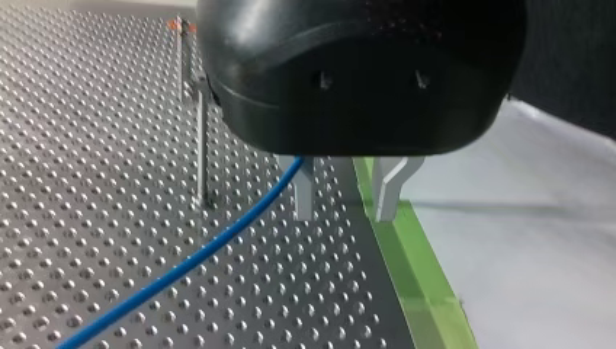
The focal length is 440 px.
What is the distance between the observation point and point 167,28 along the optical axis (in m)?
0.65

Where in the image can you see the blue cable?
(196, 255)

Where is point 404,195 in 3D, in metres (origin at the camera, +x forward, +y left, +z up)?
(0.454, -0.094, -0.008)

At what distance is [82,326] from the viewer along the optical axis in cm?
29.3

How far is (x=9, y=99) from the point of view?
0.46 metres

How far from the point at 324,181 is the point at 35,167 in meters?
0.27

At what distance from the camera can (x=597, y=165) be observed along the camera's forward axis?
1.863 feet

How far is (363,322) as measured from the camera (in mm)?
332

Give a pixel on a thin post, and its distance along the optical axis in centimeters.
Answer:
[202,146], 35.9 centimeters

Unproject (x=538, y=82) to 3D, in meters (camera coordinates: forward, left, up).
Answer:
(0.693, -0.352, 0.166)

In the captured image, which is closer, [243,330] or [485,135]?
[243,330]

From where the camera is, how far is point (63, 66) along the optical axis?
0.53 metres

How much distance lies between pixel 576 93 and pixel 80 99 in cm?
66.3

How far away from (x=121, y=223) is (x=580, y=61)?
63.8 cm

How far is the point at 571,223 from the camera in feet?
1.53

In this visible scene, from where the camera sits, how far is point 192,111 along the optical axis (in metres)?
0.50

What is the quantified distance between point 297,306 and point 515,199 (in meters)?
0.29

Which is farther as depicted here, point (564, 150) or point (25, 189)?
point (564, 150)

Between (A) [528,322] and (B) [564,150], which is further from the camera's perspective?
(B) [564,150]
